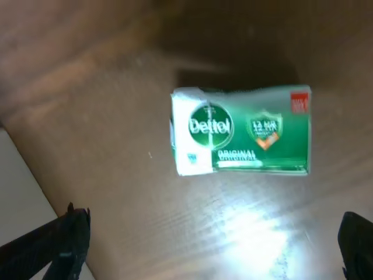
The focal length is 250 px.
**Tell me which way, left or right, the TCP should go for the green soap packet at (240, 130). Return JSON.**
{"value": "right"}

**Up or down from the gripper's aim in the wrist cam: how far to the green soap packet at (240, 130) in centimetres? Return JSON. Use signs: + is up.**
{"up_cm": 1.2}

